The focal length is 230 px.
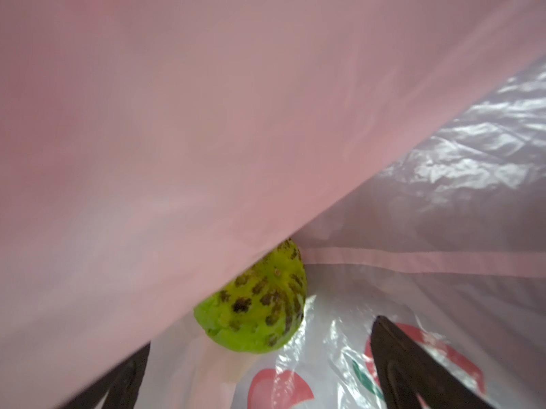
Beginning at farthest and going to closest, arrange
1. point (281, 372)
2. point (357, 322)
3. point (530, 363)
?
point (281, 372), point (357, 322), point (530, 363)

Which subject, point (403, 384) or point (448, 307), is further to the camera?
point (448, 307)

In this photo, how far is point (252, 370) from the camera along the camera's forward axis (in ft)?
0.587

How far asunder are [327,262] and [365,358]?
5.3cm

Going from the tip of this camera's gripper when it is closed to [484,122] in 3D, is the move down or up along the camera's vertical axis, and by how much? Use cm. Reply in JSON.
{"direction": "up", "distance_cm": 8.5}

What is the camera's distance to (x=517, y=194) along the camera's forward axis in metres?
0.109

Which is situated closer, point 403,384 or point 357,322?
point 403,384

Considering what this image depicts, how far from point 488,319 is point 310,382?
103 millimetres

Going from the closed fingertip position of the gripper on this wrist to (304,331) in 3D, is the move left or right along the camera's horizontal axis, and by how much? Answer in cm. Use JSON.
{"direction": "right", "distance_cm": 2.8}

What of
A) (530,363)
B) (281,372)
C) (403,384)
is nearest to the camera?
(403,384)

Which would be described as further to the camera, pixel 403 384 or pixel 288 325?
pixel 288 325

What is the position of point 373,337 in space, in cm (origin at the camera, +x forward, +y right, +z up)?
(9.7, 4.0, -5.0)

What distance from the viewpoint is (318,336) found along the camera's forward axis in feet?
0.501

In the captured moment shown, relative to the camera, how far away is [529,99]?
4.27 inches

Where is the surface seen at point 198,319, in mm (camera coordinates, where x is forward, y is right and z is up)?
(128, -42, -60)

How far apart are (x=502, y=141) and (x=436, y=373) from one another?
0.341ft

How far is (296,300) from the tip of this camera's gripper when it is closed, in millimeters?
36

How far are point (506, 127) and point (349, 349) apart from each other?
0.133m

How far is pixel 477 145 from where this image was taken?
0.384 ft

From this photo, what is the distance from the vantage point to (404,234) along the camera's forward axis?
13.2cm

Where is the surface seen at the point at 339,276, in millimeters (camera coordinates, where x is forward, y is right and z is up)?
(149, 41, -42)

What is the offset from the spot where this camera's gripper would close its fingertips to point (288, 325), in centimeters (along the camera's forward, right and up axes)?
(2.6, 1.5, -1.0)

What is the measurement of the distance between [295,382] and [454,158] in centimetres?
15.9

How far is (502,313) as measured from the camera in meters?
0.109

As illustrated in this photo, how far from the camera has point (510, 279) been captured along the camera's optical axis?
10.8cm

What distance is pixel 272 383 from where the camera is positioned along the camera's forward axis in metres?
0.168

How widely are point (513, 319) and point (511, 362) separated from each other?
0.017 m
